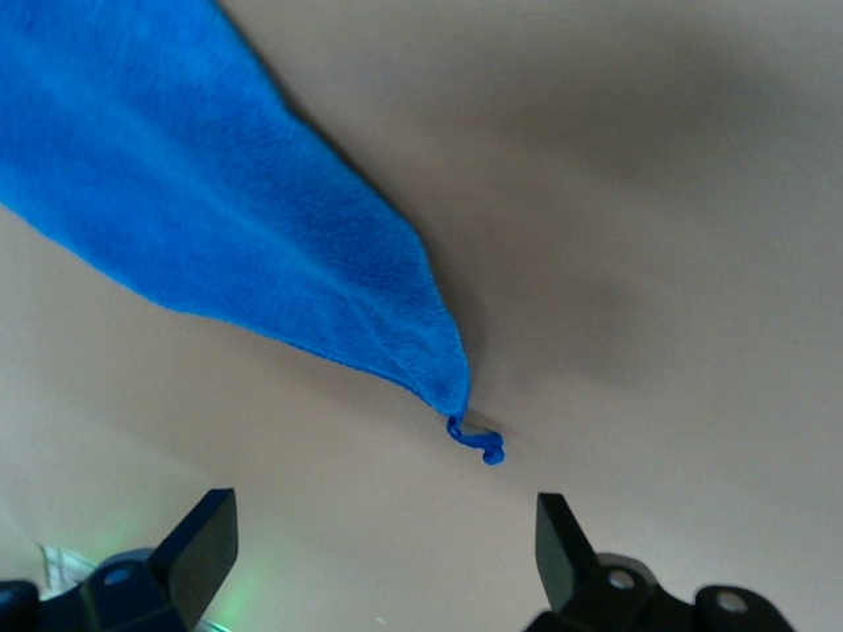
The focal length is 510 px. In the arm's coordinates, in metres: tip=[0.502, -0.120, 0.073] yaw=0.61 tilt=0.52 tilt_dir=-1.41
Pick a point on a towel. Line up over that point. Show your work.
Towel: pixel (156, 154)
Where the gripper would land: (436, 372)
Offset right in the picture: about -0.115 m
Offset up in the picture: about 0.084 m
Picture right, in the arm's axes = (cos(yaw), sin(yaw)) = (cos(0.61), sin(0.61)) = (0.820, 0.573)
Picture up, in the arm's axes = (-sin(yaw), cos(yaw)) = (-0.573, 0.820)
Move = offset right * picture right + offset up * picture up = -0.115 * (0.820, 0.573) + 0.084 * (-0.573, 0.820) = (-0.142, 0.003) m
New position = tip + move = (0.502, -0.120) + (-0.142, 0.003) = (0.360, -0.117) m
Length of the move = sqrt((-0.142)^2 + 0.003^2) = 0.142 m
Already lined up (within 0.02 m)? 0.142 >= 0.02, so no
